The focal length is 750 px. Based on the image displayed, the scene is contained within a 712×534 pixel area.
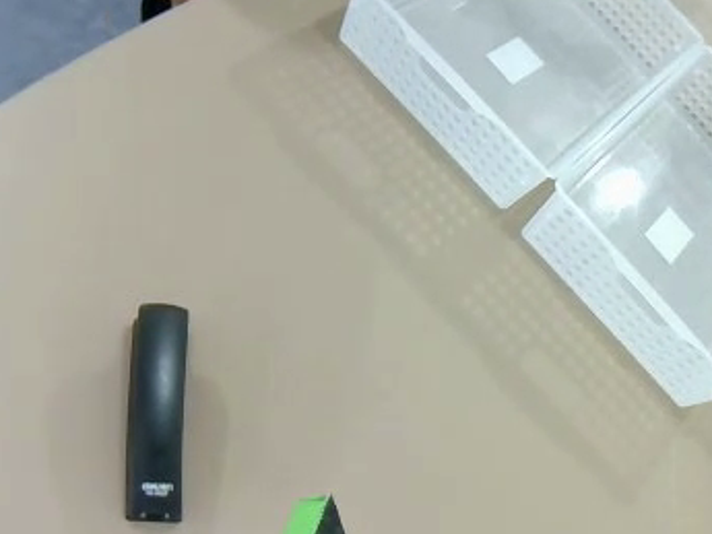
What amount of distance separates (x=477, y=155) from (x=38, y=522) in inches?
15.27

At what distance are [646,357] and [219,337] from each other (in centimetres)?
31.7

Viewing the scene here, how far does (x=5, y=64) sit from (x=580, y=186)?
1.403 metres

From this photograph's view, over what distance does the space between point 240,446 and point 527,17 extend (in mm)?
475

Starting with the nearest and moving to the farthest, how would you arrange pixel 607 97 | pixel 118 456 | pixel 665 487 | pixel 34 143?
pixel 118 456
pixel 34 143
pixel 665 487
pixel 607 97

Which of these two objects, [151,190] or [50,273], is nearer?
[50,273]

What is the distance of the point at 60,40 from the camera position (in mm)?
1586

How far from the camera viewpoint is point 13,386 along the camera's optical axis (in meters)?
0.407

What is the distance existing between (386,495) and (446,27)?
397mm

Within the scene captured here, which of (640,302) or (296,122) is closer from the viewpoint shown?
(640,302)

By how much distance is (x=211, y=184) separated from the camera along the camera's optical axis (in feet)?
1.637

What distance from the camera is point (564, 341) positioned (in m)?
0.537

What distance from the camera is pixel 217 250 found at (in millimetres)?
482

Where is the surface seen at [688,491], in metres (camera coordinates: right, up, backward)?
(0.252, -0.175, -0.518)

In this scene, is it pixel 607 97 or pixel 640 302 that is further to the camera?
pixel 607 97

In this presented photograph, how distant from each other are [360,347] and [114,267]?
0.166m

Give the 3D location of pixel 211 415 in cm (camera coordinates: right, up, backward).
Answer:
(-8.8, -8.8, -43.9)

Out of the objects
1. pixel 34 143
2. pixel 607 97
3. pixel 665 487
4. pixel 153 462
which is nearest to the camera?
pixel 153 462

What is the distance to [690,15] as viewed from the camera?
77.6cm

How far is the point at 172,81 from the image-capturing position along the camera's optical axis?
0.520 metres

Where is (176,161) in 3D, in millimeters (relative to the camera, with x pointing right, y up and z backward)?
(-123, 71, -497)

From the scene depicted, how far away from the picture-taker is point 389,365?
486mm

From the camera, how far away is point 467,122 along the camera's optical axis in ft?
1.741
